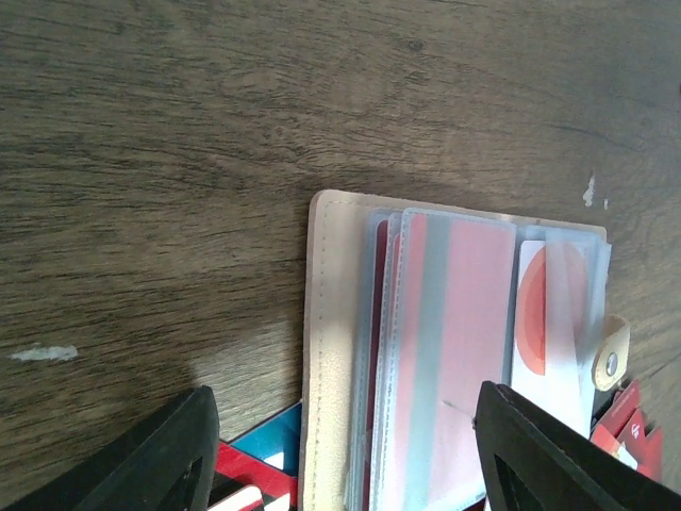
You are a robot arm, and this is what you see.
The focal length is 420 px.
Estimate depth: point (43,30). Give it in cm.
8 cm.
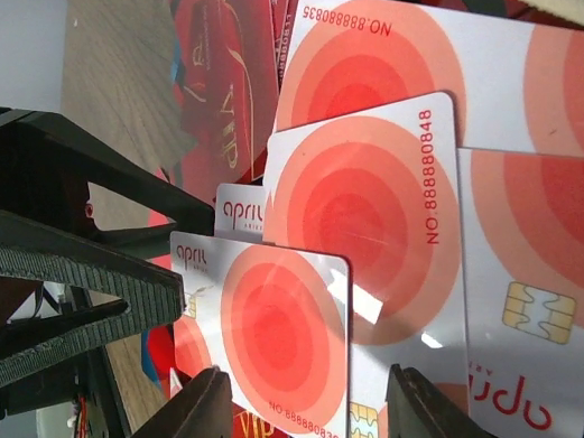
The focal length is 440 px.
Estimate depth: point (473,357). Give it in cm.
8 cm.
